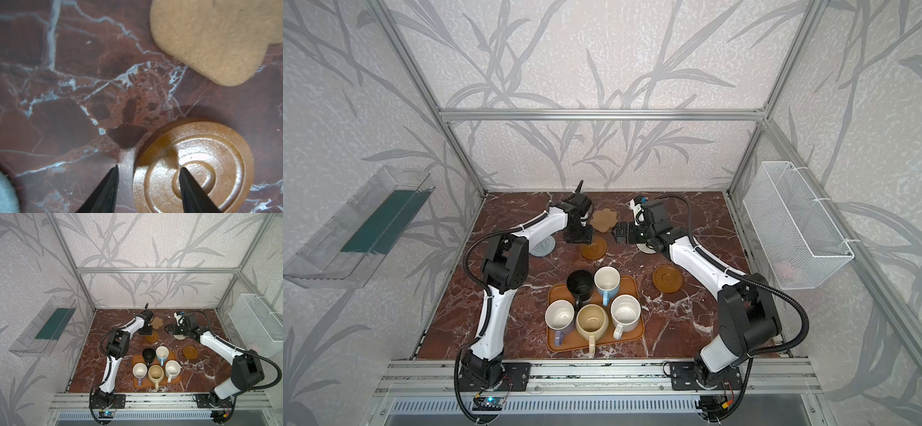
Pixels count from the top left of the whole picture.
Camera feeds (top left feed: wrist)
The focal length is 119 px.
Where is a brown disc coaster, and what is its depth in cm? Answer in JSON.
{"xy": [209, 156], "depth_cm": 10.5}
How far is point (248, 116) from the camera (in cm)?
10.7
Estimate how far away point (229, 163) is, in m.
0.108
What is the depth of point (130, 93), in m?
0.093
